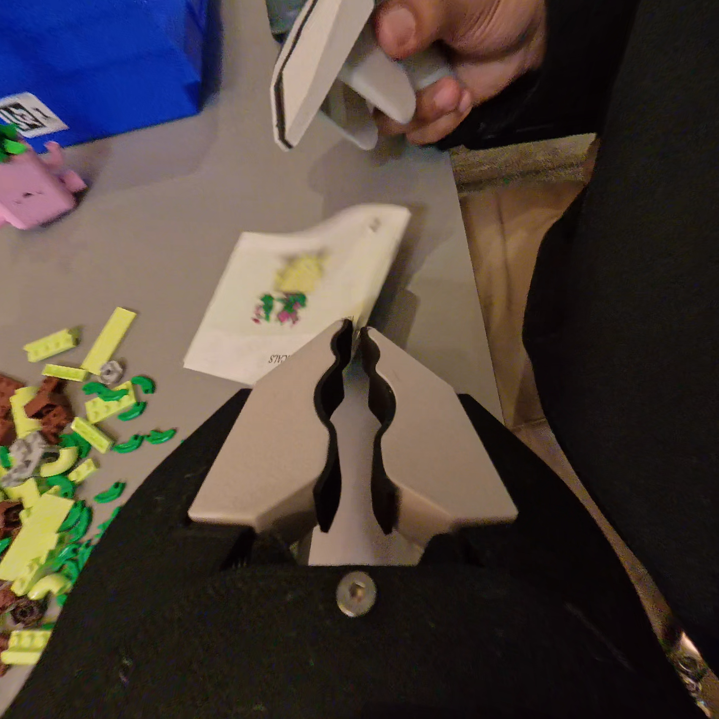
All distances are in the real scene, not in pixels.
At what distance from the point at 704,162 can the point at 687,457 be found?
4.17 inches

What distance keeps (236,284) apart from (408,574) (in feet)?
0.737

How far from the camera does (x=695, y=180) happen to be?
4.76 inches

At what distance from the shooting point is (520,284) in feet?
0.705

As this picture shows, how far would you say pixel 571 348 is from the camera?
0.561ft

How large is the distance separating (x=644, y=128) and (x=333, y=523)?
226mm

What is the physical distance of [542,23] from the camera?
191mm

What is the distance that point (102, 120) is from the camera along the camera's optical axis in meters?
0.293

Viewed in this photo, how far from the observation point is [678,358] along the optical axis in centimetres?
12.8

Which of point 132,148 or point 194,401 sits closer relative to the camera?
point 194,401

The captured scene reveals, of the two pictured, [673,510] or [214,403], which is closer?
[673,510]

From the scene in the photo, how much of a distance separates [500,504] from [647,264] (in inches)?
5.14

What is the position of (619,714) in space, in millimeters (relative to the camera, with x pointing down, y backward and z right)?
(42, -39, 30)

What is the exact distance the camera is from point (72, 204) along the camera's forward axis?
0.925 feet

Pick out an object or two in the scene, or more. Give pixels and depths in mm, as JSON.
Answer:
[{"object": "grey table", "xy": [168, 237], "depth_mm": 262}, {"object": "blue bin", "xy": [80, 35], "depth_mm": 233}, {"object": "white instruction booklet", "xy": [308, 281], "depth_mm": 228}]

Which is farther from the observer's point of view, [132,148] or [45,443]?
[132,148]

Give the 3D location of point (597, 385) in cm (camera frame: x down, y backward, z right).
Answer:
(1.2, -15.8, 11.1)

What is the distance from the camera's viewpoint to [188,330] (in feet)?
0.766
